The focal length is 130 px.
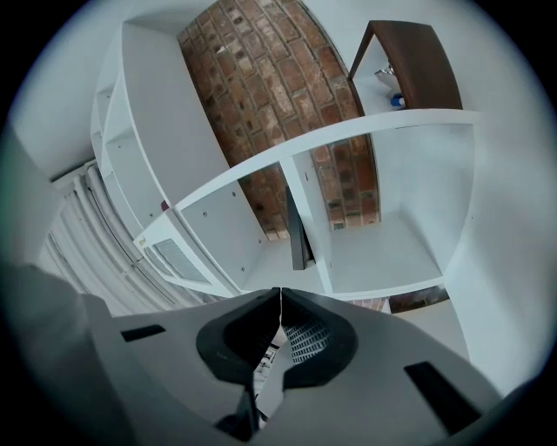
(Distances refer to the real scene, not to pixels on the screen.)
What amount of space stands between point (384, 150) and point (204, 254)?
50.2 centimetres

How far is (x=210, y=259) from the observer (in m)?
0.282

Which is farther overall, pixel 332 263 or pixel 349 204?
pixel 349 204

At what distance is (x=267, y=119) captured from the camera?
35.2 centimetres

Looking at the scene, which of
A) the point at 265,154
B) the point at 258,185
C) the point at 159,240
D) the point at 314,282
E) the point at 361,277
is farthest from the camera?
the point at 258,185

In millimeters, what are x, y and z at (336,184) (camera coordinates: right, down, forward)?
(184, -125, 405)

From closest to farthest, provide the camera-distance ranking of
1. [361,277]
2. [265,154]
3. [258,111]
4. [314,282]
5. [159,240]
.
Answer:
[265,154] → [361,277] → [314,282] → [159,240] → [258,111]

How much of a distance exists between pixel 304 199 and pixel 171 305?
5.460ft

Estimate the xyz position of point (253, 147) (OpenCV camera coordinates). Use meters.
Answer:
(-0.092, -0.256, 0.412)

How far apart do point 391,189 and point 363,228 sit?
0.138 metres

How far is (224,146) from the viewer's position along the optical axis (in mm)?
433

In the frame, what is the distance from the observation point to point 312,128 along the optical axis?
0.336 m

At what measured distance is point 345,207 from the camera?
438 mm

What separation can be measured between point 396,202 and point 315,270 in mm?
300

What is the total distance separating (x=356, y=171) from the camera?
0.364 metres

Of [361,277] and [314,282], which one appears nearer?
[361,277]

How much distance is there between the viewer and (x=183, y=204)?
213 mm

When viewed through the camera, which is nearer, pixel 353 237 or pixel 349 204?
pixel 353 237

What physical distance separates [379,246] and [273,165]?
399 mm

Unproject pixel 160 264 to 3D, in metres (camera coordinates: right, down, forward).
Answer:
(-0.571, 0.201, 0.482)

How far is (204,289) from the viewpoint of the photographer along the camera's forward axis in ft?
1.281

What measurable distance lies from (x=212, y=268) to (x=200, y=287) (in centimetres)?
18.6

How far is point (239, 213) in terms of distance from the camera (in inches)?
15.44
